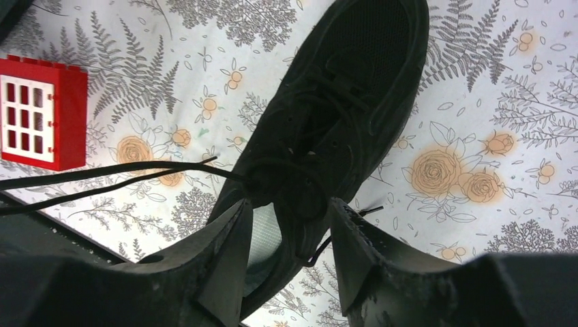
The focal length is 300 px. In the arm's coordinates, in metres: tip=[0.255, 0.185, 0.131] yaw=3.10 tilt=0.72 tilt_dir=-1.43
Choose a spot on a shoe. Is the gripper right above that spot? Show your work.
Shoe: pixel (336, 115)
Where the gripper would land: (298, 189)
Gap right in the image ≈ 0.021 m
Gap up in the image ≈ 0.044 m
Image right, in the arm's axes = (cos(yaw), sin(yaw)) = (cos(3.10), sin(3.10)) = (-0.999, 0.042)
Image up, in the arm's axes = (-sin(yaw), cos(yaw)) = (-0.042, -0.999)
Move = gap right * image right + gap up * image up = 0.021 * (-0.999, 0.042) + 0.044 * (-0.042, -0.999) = (-0.023, -0.043) m
Goal = tip + move = (0.255, 0.185) + (-0.023, -0.043) = (0.232, 0.142) m
Distance to move = sqrt((-0.023)^2 + (-0.043)^2) = 0.049 m
Lined up (within 0.02 m)? 0.049 >= 0.02, so no
